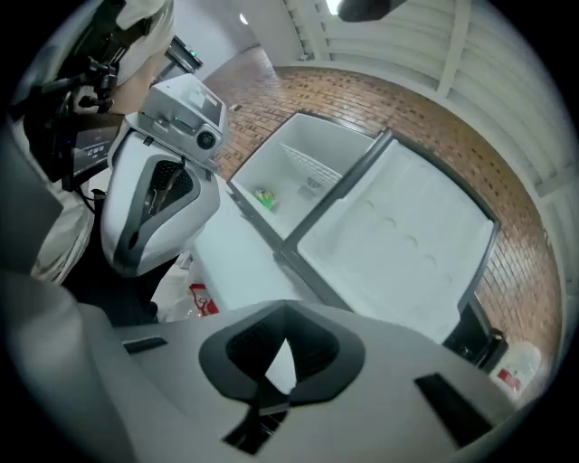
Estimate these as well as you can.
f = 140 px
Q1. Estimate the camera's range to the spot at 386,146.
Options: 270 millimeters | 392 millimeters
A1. 270 millimeters

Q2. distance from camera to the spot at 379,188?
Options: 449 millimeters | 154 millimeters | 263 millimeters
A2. 263 millimeters

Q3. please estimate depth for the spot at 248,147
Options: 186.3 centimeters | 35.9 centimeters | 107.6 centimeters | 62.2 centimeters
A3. 107.6 centimeters

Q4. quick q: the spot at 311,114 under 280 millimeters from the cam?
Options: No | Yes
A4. No

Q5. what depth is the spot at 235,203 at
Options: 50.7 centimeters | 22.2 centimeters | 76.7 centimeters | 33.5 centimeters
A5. 50.7 centimeters

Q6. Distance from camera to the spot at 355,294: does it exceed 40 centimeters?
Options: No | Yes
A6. No

